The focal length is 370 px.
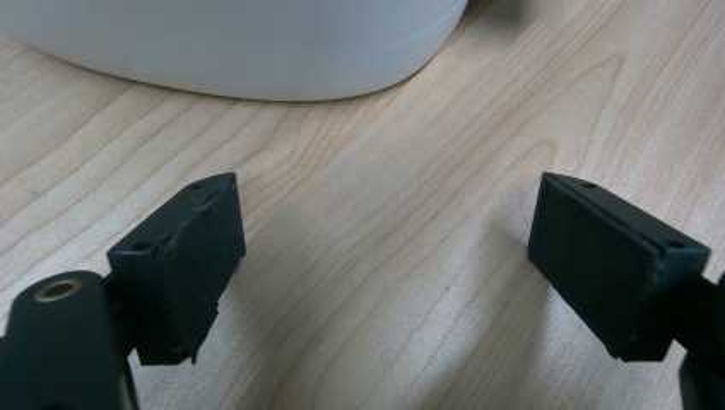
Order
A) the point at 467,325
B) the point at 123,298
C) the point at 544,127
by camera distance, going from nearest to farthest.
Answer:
the point at 123,298 → the point at 467,325 → the point at 544,127

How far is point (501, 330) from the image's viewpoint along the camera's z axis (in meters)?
0.09

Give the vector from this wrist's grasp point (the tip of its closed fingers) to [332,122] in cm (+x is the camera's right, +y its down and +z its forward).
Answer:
(-2.0, -2.9, 0.8)

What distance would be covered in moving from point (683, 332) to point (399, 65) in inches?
3.69

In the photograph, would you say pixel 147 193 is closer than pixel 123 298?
No

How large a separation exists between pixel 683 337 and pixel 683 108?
99 mm

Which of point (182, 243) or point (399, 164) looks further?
point (399, 164)

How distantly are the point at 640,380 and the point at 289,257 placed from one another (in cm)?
9.3

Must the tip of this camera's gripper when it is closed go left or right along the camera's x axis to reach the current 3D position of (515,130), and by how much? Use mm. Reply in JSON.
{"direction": "right", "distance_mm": 39}

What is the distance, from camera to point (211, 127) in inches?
4.64

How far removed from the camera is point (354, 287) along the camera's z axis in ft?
0.32

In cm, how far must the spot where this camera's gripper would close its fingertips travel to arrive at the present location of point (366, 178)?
1.3

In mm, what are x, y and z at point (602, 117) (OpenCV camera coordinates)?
(80, -29, 122)

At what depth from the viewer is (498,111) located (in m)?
0.12

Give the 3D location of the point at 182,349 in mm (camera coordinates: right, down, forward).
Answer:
(-32, 26, 66)

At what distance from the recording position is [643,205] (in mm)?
109

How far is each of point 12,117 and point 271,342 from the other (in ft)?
0.37

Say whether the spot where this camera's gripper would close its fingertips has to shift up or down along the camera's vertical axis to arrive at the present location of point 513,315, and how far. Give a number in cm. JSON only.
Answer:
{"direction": "down", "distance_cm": 2.6}

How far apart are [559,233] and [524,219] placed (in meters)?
0.03

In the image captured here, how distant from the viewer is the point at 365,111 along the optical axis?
0.12m

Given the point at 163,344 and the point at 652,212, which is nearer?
the point at 163,344

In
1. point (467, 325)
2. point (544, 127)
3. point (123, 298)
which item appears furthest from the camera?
point (544, 127)

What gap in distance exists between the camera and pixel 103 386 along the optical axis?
44 millimetres

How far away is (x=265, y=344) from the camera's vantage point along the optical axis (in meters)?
0.09

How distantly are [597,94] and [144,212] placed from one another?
0.15 meters

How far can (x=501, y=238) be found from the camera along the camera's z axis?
0.10 meters

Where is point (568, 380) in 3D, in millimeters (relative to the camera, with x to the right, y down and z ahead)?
(50, 42, 89)
